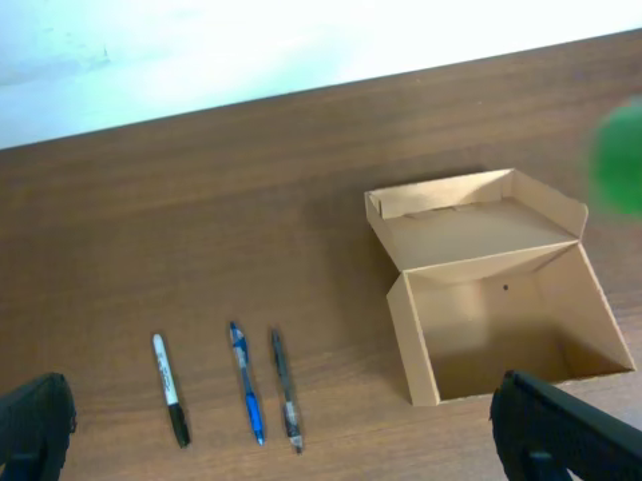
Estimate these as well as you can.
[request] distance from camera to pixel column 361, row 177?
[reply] 0.613 meters
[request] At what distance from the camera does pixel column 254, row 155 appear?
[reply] 0.626 meters
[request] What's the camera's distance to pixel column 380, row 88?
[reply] 0.668 meters
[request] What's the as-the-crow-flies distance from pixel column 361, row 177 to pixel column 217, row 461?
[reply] 0.403 meters
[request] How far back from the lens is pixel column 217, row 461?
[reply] 0.482 meters
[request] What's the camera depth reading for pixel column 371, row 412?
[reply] 0.504 meters
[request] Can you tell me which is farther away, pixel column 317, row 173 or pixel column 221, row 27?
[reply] pixel column 317, row 173
